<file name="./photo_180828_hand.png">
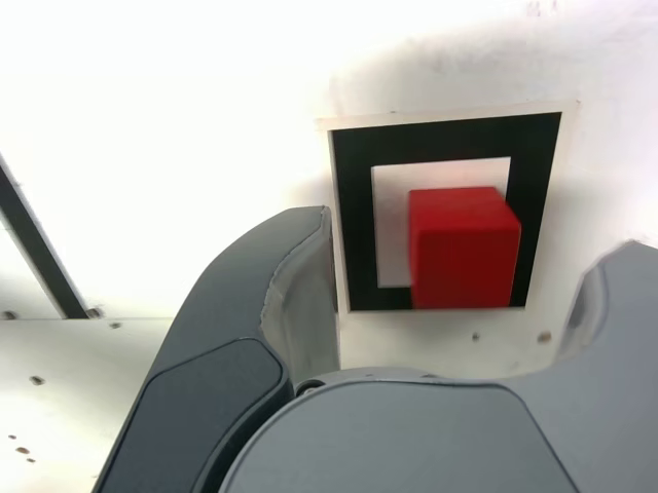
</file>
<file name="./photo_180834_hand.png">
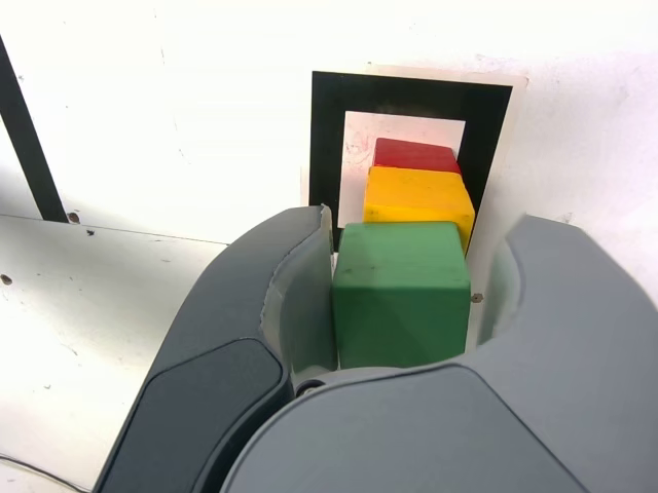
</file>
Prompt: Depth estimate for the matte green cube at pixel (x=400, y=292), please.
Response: 11.4 centimeters

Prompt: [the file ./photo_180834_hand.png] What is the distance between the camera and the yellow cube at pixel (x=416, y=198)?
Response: 15.1 centimeters

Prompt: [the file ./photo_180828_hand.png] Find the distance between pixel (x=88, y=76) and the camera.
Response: 17.8 centimeters

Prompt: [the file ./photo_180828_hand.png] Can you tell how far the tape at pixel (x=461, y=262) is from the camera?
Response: 16.2 centimeters

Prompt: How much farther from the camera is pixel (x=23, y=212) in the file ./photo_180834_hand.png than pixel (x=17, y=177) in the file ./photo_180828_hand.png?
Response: 6.8 centimeters

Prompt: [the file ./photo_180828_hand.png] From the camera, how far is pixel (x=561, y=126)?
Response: 16.9 centimeters

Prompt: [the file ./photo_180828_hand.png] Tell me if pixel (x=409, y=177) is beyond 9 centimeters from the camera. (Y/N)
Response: Y

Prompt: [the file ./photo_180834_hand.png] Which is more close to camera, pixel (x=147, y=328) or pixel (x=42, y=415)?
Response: pixel (x=147, y=328)

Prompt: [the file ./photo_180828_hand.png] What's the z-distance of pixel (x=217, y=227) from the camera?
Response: 21.3 centimeters

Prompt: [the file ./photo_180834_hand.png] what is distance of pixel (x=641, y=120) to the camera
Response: 19.1 centimeters

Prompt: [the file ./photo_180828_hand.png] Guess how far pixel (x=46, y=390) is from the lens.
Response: 31.0 centimeters

